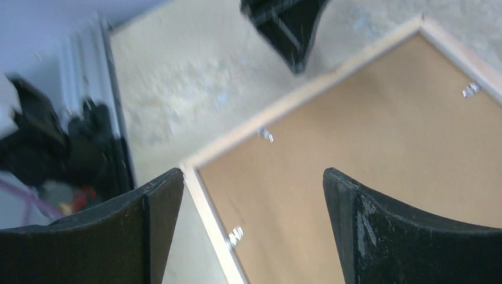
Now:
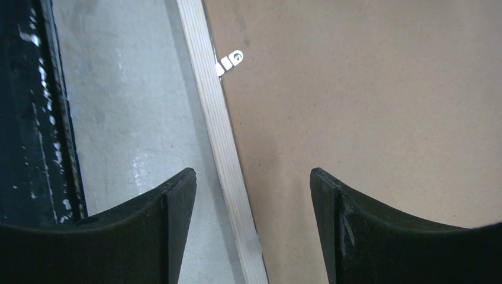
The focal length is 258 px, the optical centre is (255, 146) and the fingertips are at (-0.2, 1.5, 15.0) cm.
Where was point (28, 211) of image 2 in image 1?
out of view
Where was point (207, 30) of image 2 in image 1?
[216, 215]
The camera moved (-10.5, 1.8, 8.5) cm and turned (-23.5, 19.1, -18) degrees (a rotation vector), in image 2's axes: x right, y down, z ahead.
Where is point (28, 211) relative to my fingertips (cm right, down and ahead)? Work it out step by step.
Match in image 1: out of view, so can't triangulate
Depth ≈ 16.8 cm
Right of the camera ≈ -15.1 cm
Down from the camera ≈ 4.3 cm
Offset = (right, down, depth) − fingertips = (-15.1, 4.3, 16.8) − (-0.2, 1.5, 15.0) = (-14.9, 2.8, 1.8) cm
If I closed now, would that point be between the fingertips? no
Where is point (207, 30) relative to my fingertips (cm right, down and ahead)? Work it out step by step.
Match in image 1: (216, 215)
Lens distortion: small
Corrected for the turn = (216, 215) rotated by (23.5, -19.1, 18) degrees = (116, 78)
Disparity in x = 116 − 207 = -91 px
Pixels from centre = 116 − 255 = -139 px
Depth = (focal length × move right − pixels from centre × move ahead) ÷ disparity = (258 × (-10.5) − (-139) × 8.5) ÷ (-91) = (-2709 − (-1181.5)) ÷ (-91) = -1527.5 ÷ (-91) = 16.8 cm
Right of the camera = (x − centre x) × depth ÷ focal length = (207 − 255) × 16.8 ÷ 258 = -3.1 cm
Down from the camera = (y − centre y) × depth ÷ focal length = (30 − 146) × 16.8 ÷ 258 = -7.6 cm
Offset = (right, down, depth) − fingertips = (-3.1, -7.6, 16.8) − (-0.2, 1.5, 15.0) = (-2.9, -9.1, 1.8) cm
If I closed now, would that point be between the fingertips? no
